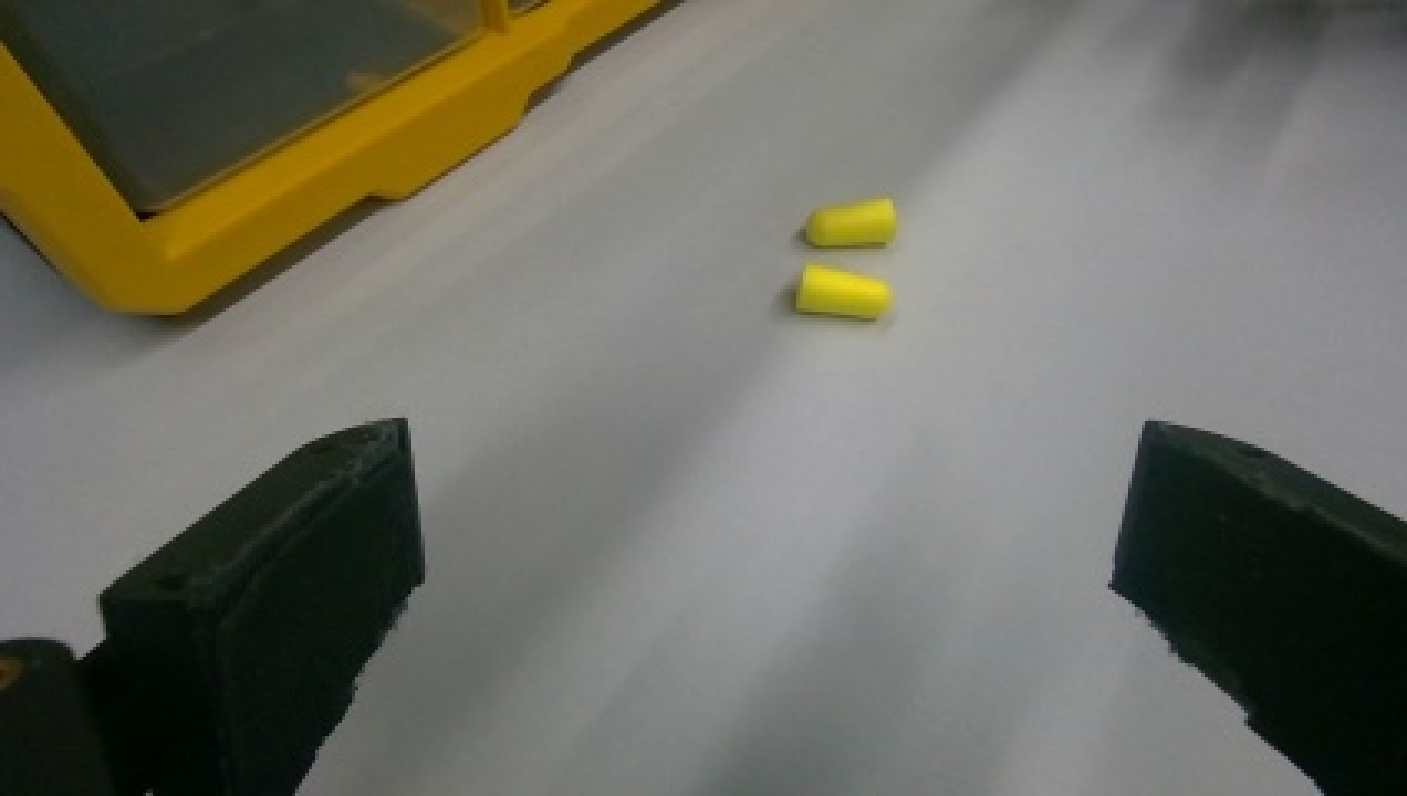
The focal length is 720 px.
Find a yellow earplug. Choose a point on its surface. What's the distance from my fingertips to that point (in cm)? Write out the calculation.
Where the fingertips would meet: at (765, 445), depth ~ 11.4 cm
Yellow earplug: at (841, 293), depth ~ 19.0 cm
Forward = object depth - fingertip depth = 19.0 - 11.4 = 7.6 cm
Right of the fingertips ~ 2.7 cm
Down from the fingertips ~ -3.5 cm
Straight-line distance = sqrt(forward**2 + right**2 + down**2) = sqrt(7.6**2 + 2.7**2 + (-3.5)**2) = 8.8 cm
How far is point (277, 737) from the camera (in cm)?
6.2
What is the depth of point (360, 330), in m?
0.189
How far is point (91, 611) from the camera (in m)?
0.144
